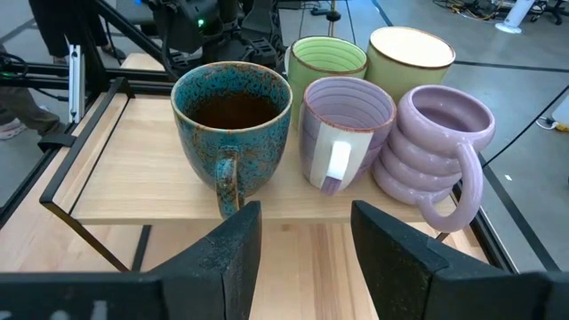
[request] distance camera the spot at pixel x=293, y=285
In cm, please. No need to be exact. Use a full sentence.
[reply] The spot at pixel x=293, y=285 lies at roughly 39 centimeters from the camera.
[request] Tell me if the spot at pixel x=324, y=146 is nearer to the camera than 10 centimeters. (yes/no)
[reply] no
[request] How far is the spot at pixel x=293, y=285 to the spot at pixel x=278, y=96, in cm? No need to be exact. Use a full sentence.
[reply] The spot at pixel x=293, y=285 and the spot at pixel x=278, y=96 sit about 26 centimeters from each other.
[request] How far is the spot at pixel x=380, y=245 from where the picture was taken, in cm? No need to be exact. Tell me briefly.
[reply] The depth of the spot at pixel x=380, y=245 is 8 centimeters.
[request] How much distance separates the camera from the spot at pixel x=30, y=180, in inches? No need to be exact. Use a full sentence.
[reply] Looking through the camera, the spot at pixel x=30, y=180 is about 19 inches away.
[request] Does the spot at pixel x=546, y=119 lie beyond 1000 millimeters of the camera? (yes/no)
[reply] yes
